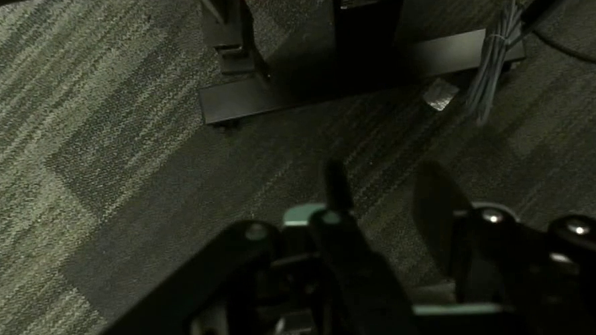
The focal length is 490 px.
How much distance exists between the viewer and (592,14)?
1050 mm

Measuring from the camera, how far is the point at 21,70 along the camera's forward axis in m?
1.138

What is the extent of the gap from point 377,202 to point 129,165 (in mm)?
544

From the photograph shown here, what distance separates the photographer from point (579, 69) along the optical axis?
1.039 metres

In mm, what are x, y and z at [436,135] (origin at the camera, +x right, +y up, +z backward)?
(296, 68, -1050)

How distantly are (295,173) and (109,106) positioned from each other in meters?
0.438

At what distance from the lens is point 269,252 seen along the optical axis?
4.41 inches

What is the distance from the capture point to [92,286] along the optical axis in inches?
41.70

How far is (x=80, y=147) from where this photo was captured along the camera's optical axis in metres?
1.101

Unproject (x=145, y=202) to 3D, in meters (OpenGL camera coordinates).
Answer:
(-0.328, -0.075, -1.071)

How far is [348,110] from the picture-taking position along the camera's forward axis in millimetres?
1070

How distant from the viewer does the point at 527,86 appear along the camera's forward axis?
3.432ft

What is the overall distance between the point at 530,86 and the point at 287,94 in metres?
0.520

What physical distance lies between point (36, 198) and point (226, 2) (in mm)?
992

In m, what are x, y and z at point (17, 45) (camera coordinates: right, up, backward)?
(-0.634, 0.276, -1.144)

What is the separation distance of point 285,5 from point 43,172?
64.6 cm

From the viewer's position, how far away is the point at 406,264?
102.3cm

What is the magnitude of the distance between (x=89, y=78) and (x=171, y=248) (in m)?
0.424
